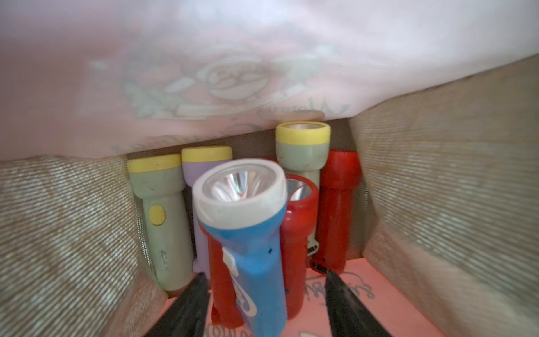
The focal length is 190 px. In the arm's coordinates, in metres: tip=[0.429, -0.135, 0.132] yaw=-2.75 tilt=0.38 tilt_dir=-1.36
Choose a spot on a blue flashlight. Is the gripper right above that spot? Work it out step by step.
Blue flashlight: at (251, 247)
Going straight down, the gripper lands at: (264, 263)
Gap right in the image ≈ -0.008 m
Gap up in the image ≈ 0.013 m
Image right, in the arm's axes = (cos(yaw), sin(yaw)) = (cos(-2.75), sin(-2.75)) = (-0.924, -0.382)
Image up, in the arm's axes = (-sin(yaw), cos(yaw)) = (0.382, -0.924)
Move = gap right × image right + gap up × image up = -0.008 × (-0.924, -0.382) + 0.013 × (0.382, -0.924) = (0.012, -0.009) m
New position = tip + move = (0.429, -0.135) + (0.012, -0.009) = (0.441, -0.144) m
Distance to move = √(0.012² + (-0.009)²) = 0.015 m
Lined up (within 0.02 m)? 0.015 < 0.02, so yes
